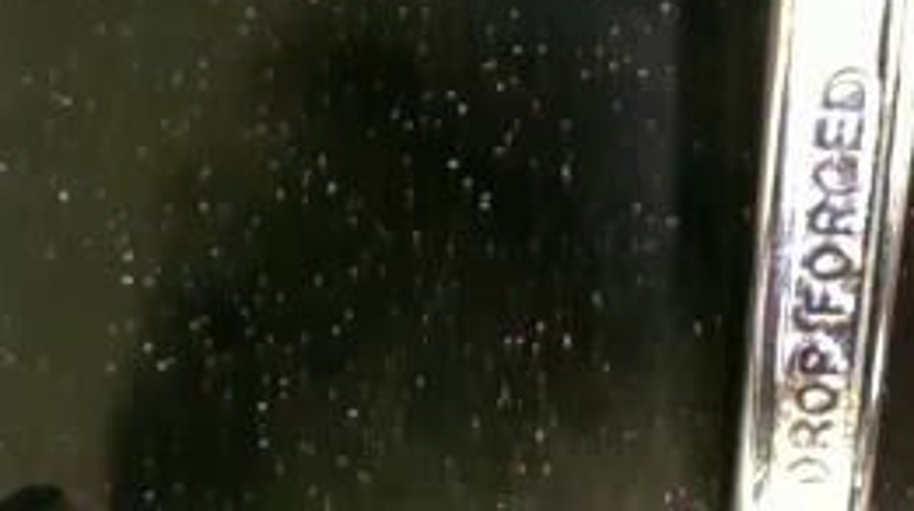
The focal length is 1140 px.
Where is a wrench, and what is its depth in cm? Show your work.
Pixel: (831, 204)
Opposite edges: (766, 127), (913, 138)
Size in pixels = √((913 − 766)² + (138 − 127)²) = 147 px
Real size ≈ 1.3 cm
Depth = focal length × real size ÷ size in pixels = 1140 × 1.3 ÷ 147 = 10.1 cm
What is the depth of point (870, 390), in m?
0.100
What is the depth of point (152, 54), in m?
0.097
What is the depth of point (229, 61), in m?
0.097
